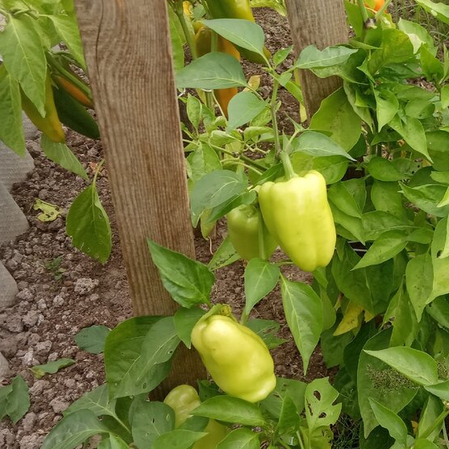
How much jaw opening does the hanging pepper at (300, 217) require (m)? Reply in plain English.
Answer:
The real width of the hanging pepper at (300, 217) is roughly 0.058 m.
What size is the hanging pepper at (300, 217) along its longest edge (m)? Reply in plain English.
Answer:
Judging from the image, the hanging pepper at (300, 217) is about 0.104 m long.
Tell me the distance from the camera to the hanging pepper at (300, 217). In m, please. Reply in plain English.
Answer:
The z-distance from the camera to the hanging pepper at (300, 217) is 0.885 m.
